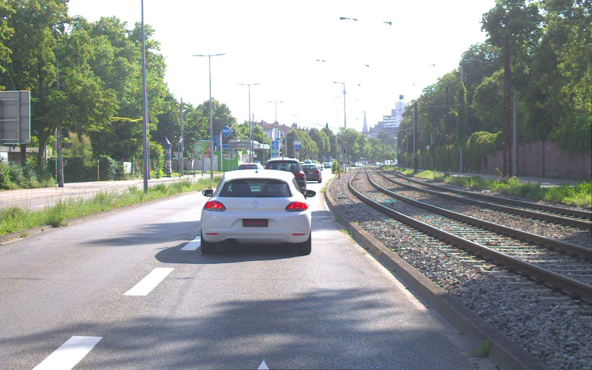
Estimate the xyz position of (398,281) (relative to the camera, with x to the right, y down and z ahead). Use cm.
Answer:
(124, 118, 1255)

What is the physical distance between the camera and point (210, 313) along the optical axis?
10102 mm

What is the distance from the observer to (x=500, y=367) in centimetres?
748

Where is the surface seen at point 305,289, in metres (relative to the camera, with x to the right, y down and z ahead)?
(0.13, 1.21, 11.97)

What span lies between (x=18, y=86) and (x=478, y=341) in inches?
2641

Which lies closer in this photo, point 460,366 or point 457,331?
point 460,366

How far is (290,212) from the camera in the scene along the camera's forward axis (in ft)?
52.6

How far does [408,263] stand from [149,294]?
3.79 m

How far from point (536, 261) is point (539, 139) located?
5838cm

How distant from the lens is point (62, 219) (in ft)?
77.7

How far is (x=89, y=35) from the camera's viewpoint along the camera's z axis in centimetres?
7862

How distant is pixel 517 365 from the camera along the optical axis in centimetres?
728

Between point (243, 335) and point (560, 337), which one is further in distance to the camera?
point (243, 335)

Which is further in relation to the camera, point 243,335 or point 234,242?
point 234,242

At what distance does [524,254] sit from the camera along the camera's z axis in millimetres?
15122

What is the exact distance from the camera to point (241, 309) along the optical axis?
34.0 feet

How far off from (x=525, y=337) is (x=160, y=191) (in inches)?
1296

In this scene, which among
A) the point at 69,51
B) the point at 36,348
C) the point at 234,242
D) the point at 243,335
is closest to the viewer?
the point at 36,348

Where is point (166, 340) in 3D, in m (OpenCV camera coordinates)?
(-1.04, 1.29, 8.58)

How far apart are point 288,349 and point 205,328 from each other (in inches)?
49.1

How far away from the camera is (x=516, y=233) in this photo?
19.1 meters

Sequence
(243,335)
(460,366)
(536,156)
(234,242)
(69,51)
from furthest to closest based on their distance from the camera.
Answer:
1. (69,51)
2. (536,156)
3. (234,242)
4. (243,335)
5. (460,366)

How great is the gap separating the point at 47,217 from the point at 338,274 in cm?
1094
